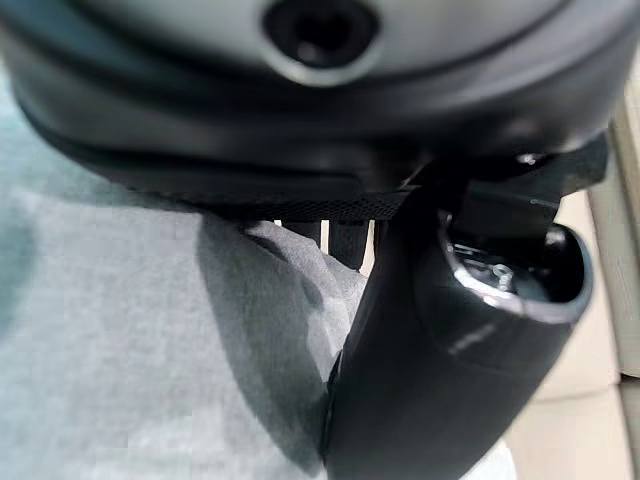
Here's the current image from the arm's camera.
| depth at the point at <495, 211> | 6.3 centimeters |
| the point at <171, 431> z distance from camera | 6.5 centimeters |
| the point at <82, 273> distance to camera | 7.0 centimeters |
